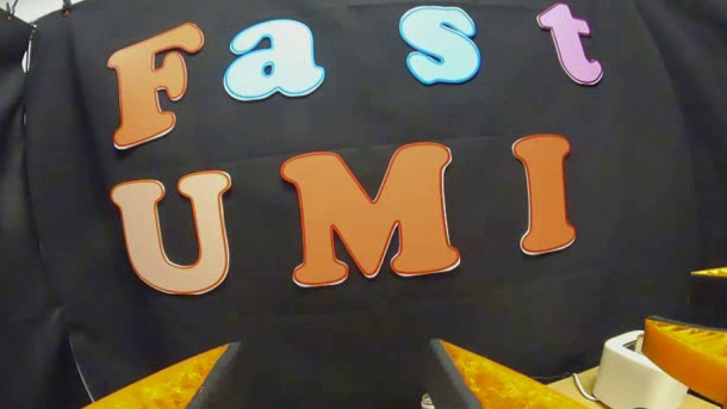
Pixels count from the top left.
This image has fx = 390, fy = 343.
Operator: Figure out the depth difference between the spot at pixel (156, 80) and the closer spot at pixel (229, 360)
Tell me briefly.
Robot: Just about 66.3 cm.
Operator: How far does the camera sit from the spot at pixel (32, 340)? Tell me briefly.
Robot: 63.7 cm.
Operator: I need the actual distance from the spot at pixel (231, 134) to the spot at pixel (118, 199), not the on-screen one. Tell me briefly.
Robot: Somewhere around 35.0 cm.
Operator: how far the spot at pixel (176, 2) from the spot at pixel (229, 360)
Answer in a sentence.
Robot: I'd say 105.6 cm.
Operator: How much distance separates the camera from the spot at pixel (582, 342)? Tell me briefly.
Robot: Roughly 82.2 cm from the viewpoint.
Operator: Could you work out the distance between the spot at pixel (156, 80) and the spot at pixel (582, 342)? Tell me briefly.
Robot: About 132.1 cm, straight-line.
